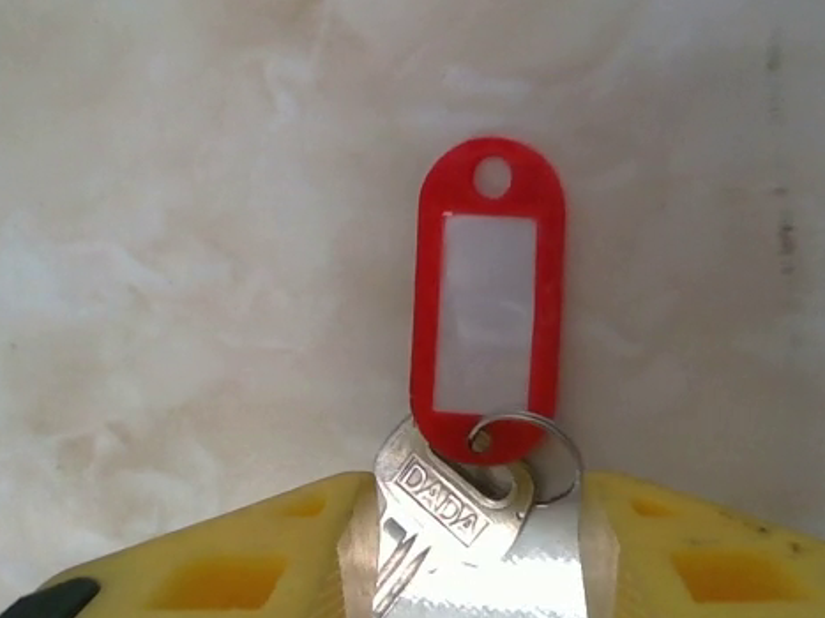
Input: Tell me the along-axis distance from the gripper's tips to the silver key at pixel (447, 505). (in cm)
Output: 1.2
